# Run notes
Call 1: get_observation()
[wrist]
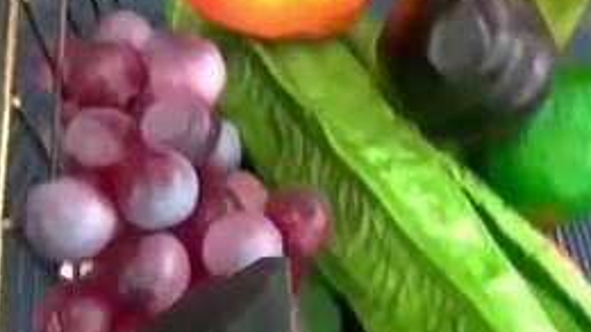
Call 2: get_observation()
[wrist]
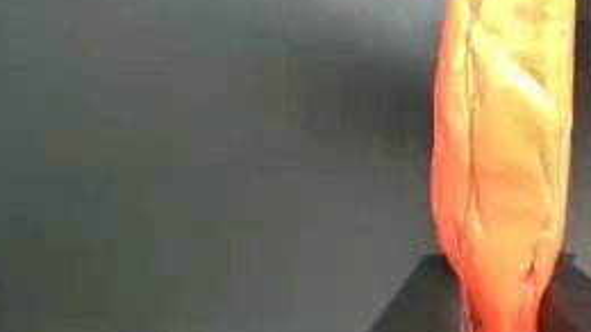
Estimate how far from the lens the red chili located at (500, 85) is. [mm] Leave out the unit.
88
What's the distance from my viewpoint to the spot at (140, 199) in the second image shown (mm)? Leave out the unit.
179
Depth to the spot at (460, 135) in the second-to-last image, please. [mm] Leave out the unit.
224
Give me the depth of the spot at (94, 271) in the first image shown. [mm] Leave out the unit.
164
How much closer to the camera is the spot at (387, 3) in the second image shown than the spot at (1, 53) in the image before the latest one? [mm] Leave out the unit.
27
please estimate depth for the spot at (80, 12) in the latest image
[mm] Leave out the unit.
169
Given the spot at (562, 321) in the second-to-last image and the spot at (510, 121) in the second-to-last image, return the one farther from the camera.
spot at (510, 121) in the second-to-last image
